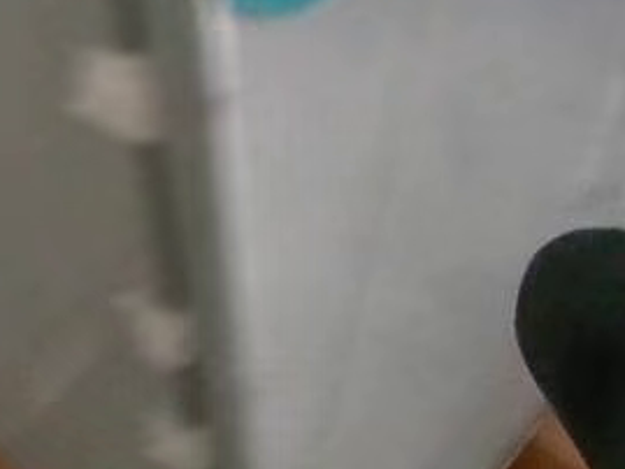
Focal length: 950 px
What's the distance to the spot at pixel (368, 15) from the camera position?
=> approx. 0.347 m
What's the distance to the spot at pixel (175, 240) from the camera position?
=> approx. 0.365 m
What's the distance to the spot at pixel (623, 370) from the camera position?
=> approx. 0.089 m
